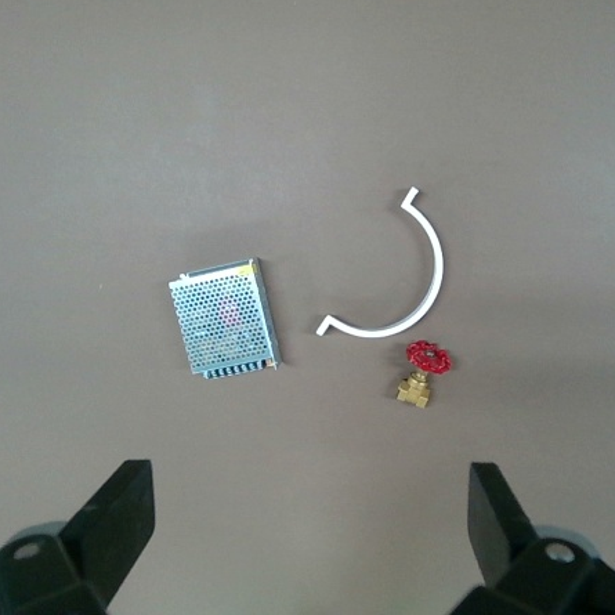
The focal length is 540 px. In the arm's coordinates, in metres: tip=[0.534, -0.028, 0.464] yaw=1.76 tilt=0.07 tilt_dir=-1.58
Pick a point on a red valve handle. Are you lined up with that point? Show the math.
Red valve handle: pixel (433, 360)
Spot straight below the gripper: (362, 311)
Error right in the picture: about 0.079 m
Error up in the picture: about -0.051 m
Picture right, in the arm's axes = (cos(yaw), sin(yaw)) = (cos(1.76), sin(1.76)) = (-0.188, 0.982)
Picture up, in the arm's axes = (-sin(yaw), cos(yaw)) = (-0.982, -0.188)
Move = error right * picture right + error up * picture up = 0.079 * (-0.188, 0.982) + (-0.051) * (-0.982, -0.188) = (0.035, 0.087) m
Goal = tip + move = (0.534, -0.028) + (0.035, 0.087) = (0.569, 0.059) m
Length of the move = sqrt(0.035^2 + 0.087^2) = 0.094 m
Lined up (within 0.02 m)? 0.094 >= 0.02, so no
